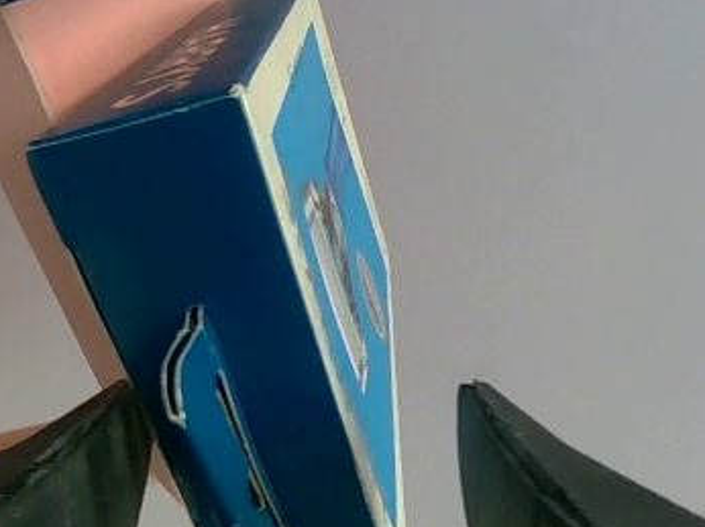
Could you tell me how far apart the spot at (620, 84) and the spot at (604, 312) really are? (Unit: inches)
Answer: About 5.0 in apart.
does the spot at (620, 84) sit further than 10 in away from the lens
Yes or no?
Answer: Yes.
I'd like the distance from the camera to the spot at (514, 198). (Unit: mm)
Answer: 417 mm or so.
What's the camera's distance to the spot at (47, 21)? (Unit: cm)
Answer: 14.8 cm from the camera.
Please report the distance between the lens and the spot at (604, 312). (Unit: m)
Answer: Roughly 0.446 m from the viewpoint.
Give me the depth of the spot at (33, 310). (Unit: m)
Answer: About 0.456 m from the camera.
